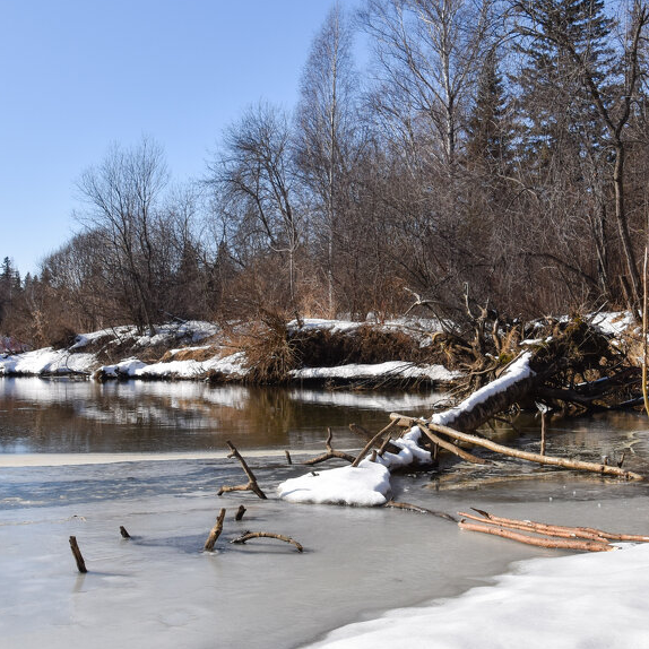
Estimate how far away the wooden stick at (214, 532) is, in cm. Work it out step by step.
Edge pixels: (225, 507), (206, 552)
Physical size: about 27.6 cm
Apparent size = sqrt((225 - 206)^2 + (552 - 507)^2) = 49 px
Focal length: about 790 px
Distance from the camera = focal length * physical size / apparent size = 790 * 27.6 / 49 = 445.0 cm
